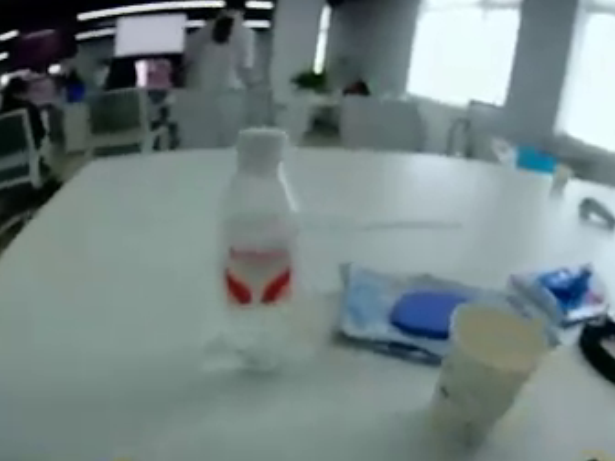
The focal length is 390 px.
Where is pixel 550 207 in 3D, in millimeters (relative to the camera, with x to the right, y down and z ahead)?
(619, -84, 869)

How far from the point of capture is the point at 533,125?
103.48 inches

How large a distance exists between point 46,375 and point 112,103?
2427 millimetres

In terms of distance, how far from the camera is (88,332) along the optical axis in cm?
31.4

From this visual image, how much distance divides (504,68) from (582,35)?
2.835ft

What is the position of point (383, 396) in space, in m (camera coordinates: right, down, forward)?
(0.056, 0.123, 0.269)

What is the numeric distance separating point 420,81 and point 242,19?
238.5cm

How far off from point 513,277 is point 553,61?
286.8 cm

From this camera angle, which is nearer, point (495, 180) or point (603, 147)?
point (495, 180)

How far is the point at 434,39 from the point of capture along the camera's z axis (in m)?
3.810

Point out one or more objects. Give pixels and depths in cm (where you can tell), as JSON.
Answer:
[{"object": "water bottle", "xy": [258, 257]}, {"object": "paper cup", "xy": [487, 368], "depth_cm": 19.6}, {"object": "wall screen", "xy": [149, 33], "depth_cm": 277.9}]

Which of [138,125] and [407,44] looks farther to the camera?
[407,44]

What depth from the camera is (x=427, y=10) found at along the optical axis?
3.874m

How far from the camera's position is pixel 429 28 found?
3879mm

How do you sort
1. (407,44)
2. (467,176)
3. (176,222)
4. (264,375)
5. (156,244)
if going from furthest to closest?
1. (407,44)
2. (467,176)
3. (176,222)
4. (156,244)
5. (264,375)

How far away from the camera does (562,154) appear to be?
2.381 m

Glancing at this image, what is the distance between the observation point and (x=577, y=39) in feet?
6.947

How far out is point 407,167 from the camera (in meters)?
1.020
